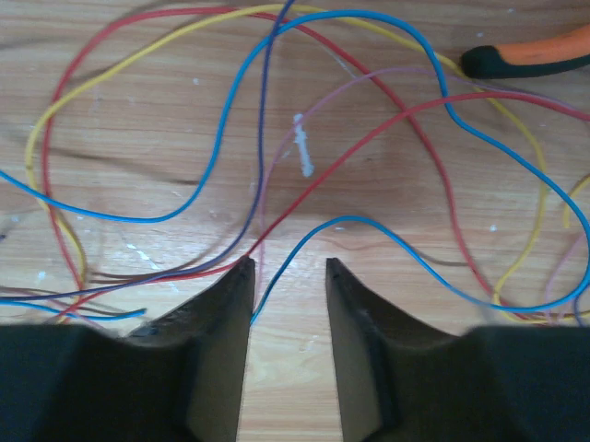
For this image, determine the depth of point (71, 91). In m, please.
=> 0.137
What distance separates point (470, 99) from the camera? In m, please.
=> 0.139
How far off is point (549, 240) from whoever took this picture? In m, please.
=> 0.164
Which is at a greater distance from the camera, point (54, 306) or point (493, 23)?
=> point (54, 306)
